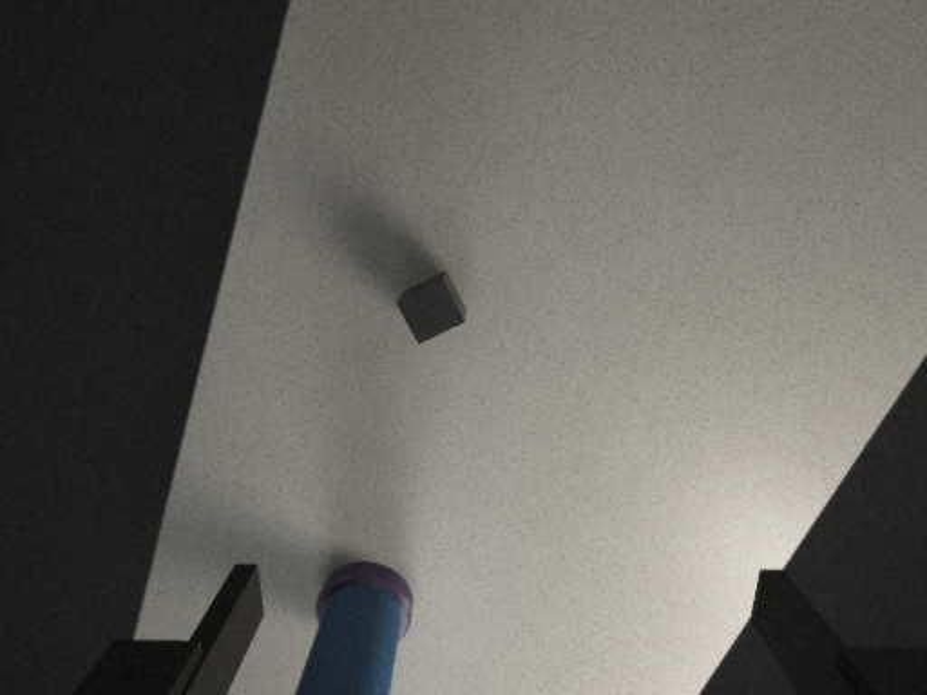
how far to strafe and how far to raise or lower to aim at the block
[A] left: 1.3 in and up: 0.1 in
[B] right: 1.3 in and up: 0.1 in

[A] left: 1.3 in and up: 0.1 in

In this image, how far are the gripper's fingertips from point (x=670, y=147)?
[A] 21.7 in
[B] 14.6 in
[C] 9.7 in
[D] 32.4 in

[B] 14.6 in

What's the sideways correction so the jaws line up with point (x=734, y=357)?
[A] right: 8.2 in
[B] left: 8.2 in

[A] right: 8.2 in

how far till the fingertips are even with the block
[A] 11.2 in
[B] 41.4 in
[C] 17.3 in
[D] 26.8 in

[A] 11.2 in

